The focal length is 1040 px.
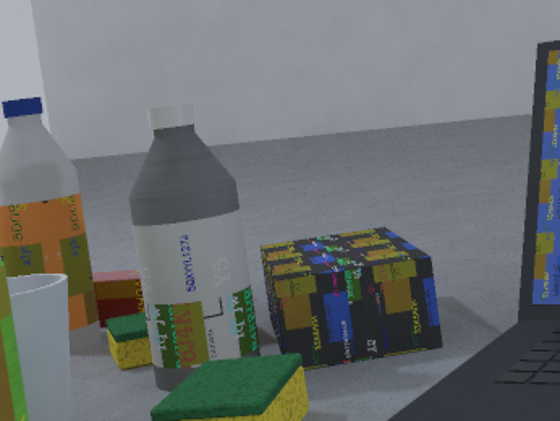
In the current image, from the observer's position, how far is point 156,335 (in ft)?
2.15

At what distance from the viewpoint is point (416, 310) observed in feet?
2.16

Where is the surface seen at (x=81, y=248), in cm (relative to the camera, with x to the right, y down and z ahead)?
(-15.6, 3.0, 83.0)

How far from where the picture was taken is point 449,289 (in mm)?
842

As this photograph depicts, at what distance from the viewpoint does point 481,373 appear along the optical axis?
554 millimetres

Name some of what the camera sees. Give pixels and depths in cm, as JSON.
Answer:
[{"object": "sponge", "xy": [230, 405], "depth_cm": 49.2}, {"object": "bottle", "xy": [42, 214], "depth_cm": 80.6}, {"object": "box", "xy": [352, 297], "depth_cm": 65.6}]

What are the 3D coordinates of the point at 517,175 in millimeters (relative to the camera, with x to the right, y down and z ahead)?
(376, -55, 1635)

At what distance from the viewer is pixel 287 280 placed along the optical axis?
65.2 centimetres

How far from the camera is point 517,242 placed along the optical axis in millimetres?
1018

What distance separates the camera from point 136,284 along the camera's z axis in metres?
0.87

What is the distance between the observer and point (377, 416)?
0.55 m
